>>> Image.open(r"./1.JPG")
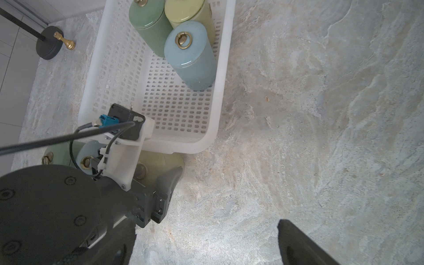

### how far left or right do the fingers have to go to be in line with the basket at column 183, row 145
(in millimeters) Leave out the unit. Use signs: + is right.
-33

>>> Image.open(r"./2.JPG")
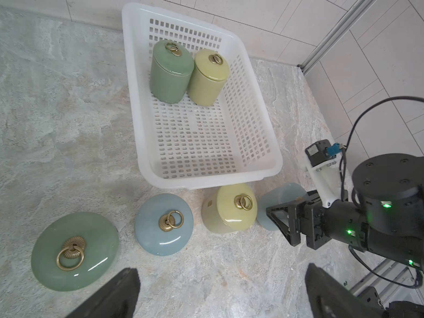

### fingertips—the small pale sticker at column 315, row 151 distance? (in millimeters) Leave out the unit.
256

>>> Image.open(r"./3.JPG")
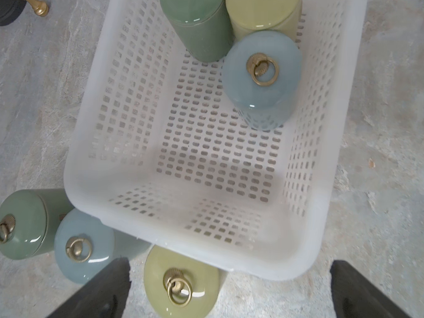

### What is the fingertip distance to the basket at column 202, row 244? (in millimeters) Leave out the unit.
103

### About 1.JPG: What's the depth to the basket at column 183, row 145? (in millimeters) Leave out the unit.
210

